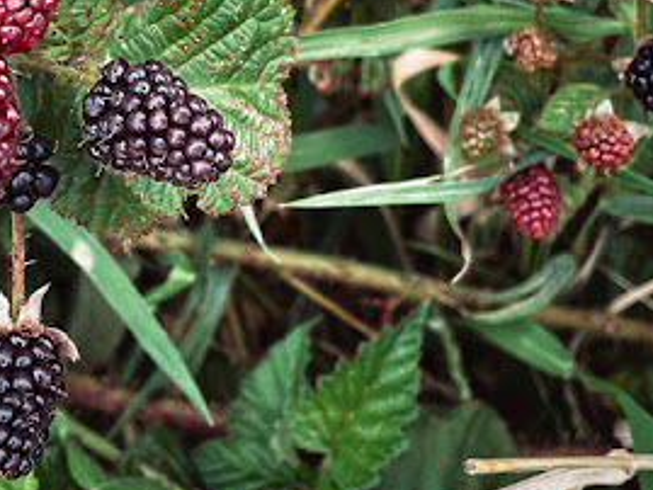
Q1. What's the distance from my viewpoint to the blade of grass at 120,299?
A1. 203 mm

